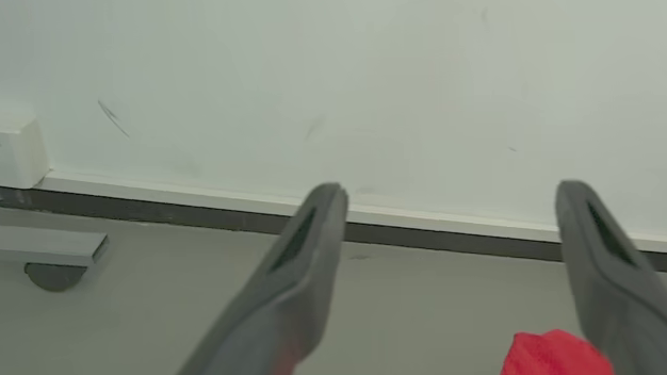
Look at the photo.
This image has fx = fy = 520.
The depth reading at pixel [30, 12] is 70 centimeters.
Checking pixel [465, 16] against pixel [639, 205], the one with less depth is pixel [465, 16].
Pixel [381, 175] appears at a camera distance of 77 centimeters.
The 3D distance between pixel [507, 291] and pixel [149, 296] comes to 50 centimeters.
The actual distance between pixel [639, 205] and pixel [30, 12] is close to 87 centimeters.
